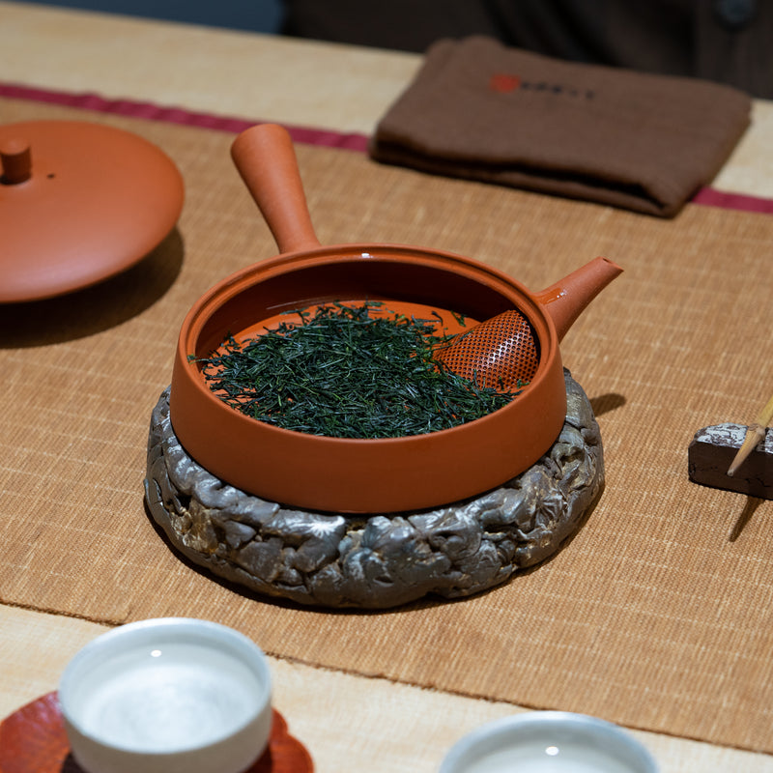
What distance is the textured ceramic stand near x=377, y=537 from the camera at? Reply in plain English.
Roughly 20.7 inches.
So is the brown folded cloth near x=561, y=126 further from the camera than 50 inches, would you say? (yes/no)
No
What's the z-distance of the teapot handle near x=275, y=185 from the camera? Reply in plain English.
24.3 inches, roughly.
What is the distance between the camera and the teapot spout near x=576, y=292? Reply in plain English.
The camera is 22.9 inches from the teapot spout near x=576, y=292.
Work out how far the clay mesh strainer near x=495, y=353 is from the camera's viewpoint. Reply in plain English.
Approximately 22.5 inches.
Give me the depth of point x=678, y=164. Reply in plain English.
That's 29.5 inches.
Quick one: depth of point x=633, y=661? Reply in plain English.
Point x=633, y=661 sits about 20.9 inches away.
